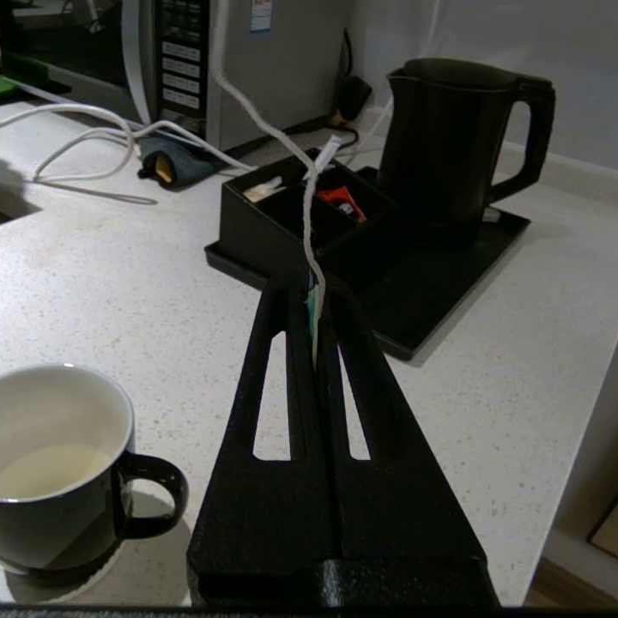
1. When the cup is pulled away from the black kettle, which side of the cup goes first, right or left?
left
2. If the black kettle and the cup were packed into a tray keeping their left-to-right order from the photo, which end would the black kettle go in, right or left?
right
3. Which of the black kettle or the cup could a straight wire from the camera reach using the shorter length?
the cup
4. After mirroring the image top-to-bottom, which would appear higher, the cup or the black kettle?
the cup
